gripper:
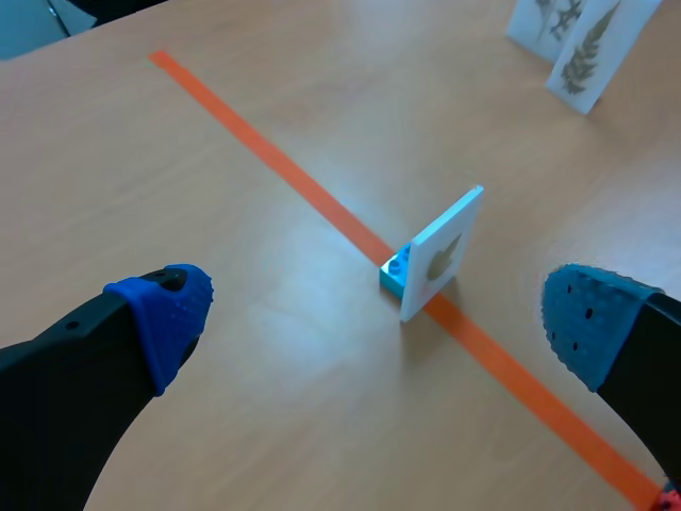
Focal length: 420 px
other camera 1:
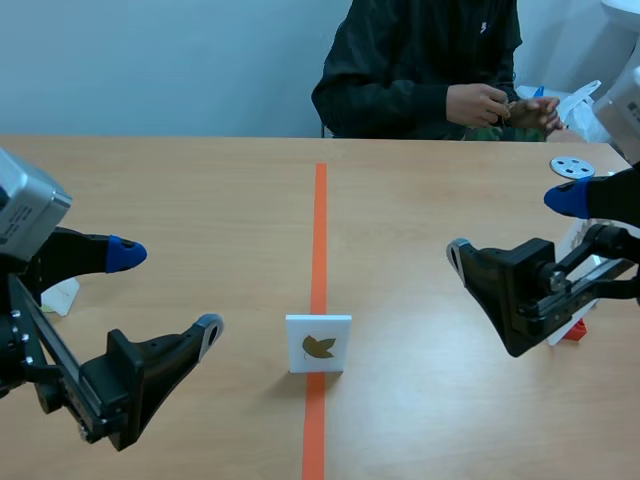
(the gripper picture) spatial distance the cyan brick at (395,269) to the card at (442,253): 4.2 centimeters.
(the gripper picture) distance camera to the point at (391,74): 43.2 centimeters.
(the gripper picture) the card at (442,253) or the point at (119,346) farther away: The card at (442,253).
